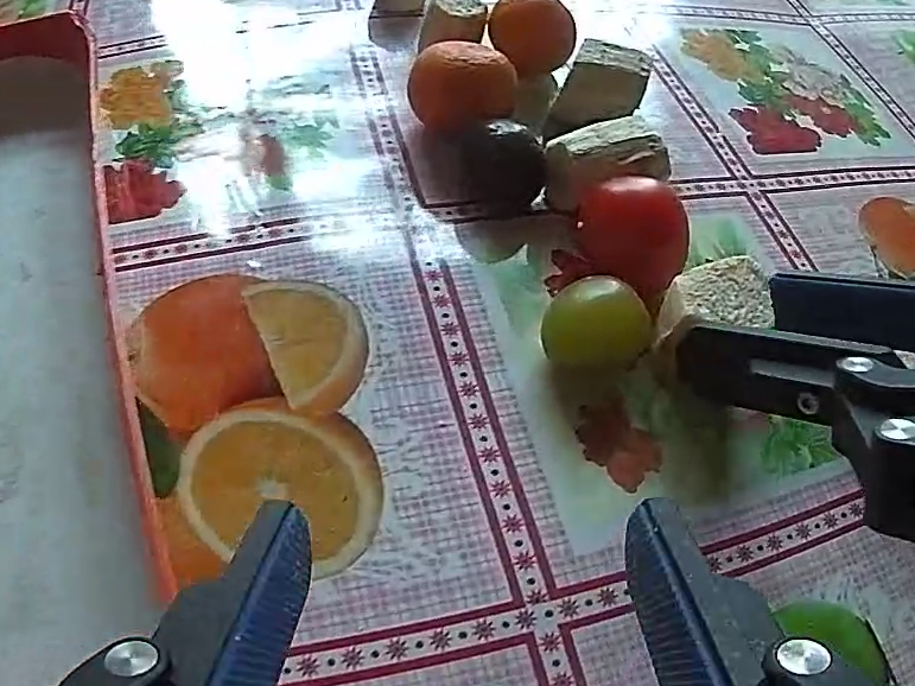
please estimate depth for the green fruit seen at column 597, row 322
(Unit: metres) 0.178 m, roughly.
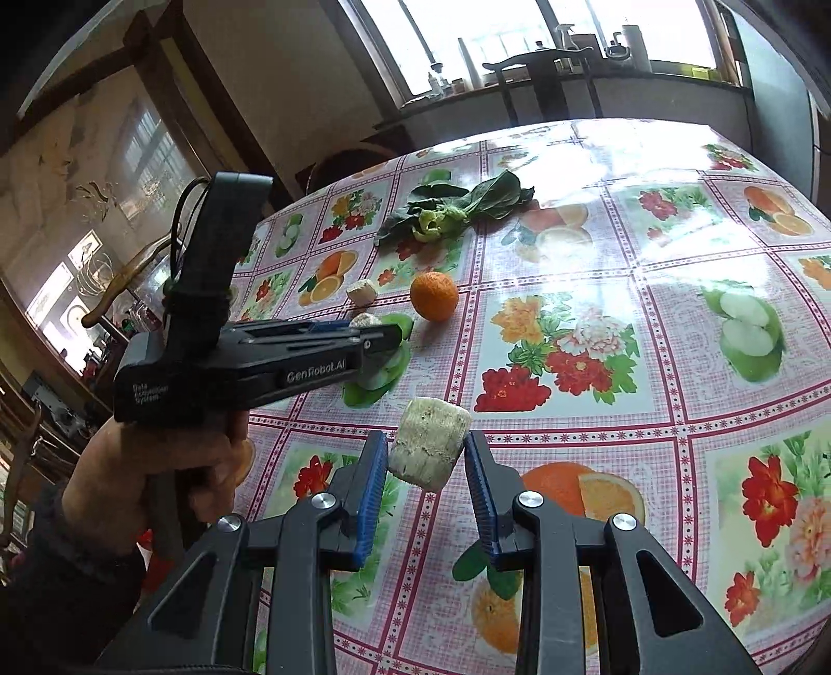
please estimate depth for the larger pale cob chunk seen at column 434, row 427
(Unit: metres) 0.117 m, roughly.
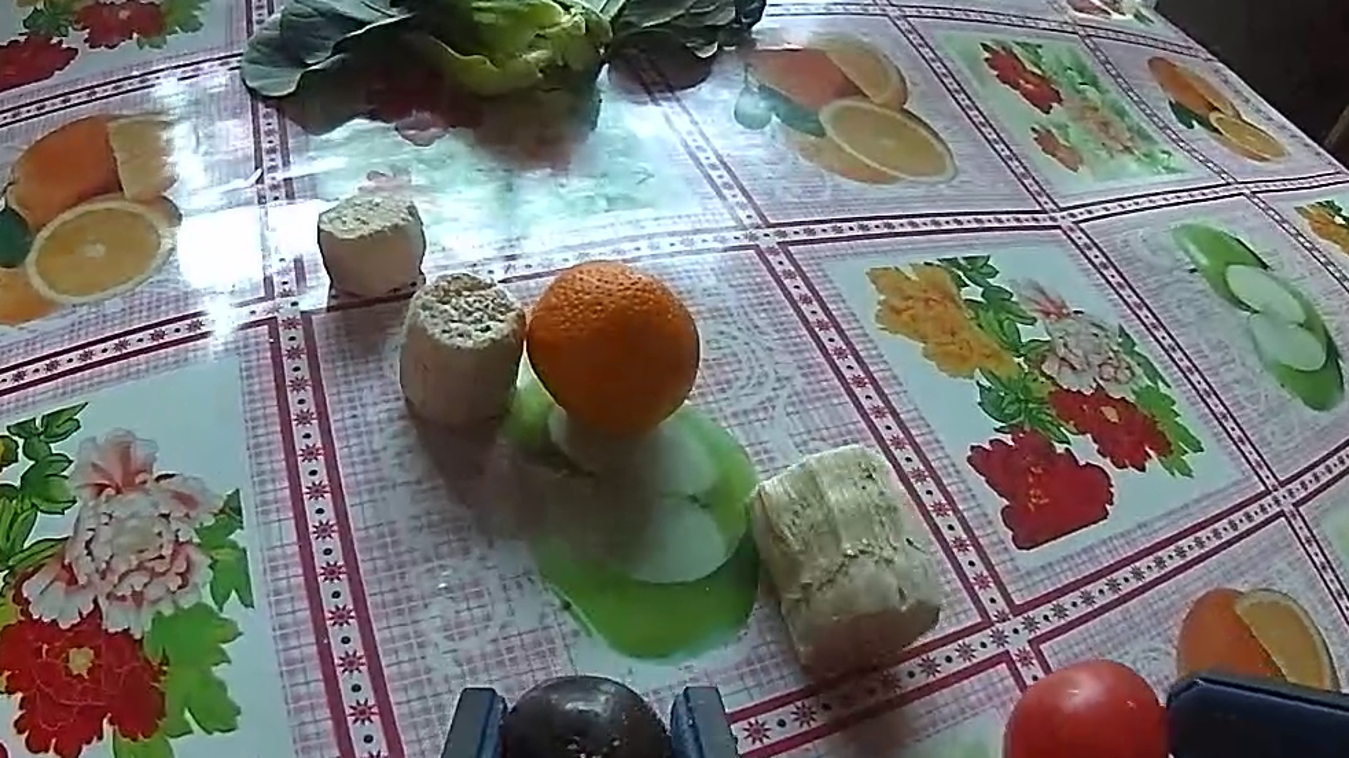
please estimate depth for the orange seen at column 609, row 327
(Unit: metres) 0.153 m, roughly.
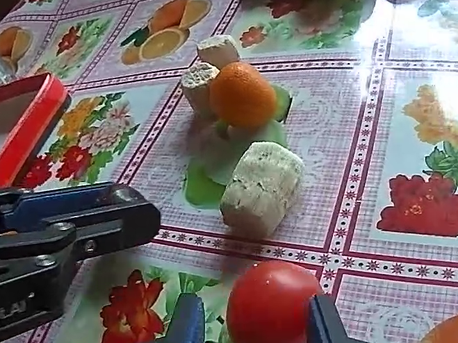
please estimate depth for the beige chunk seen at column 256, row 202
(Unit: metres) 0.162 m, roughly.
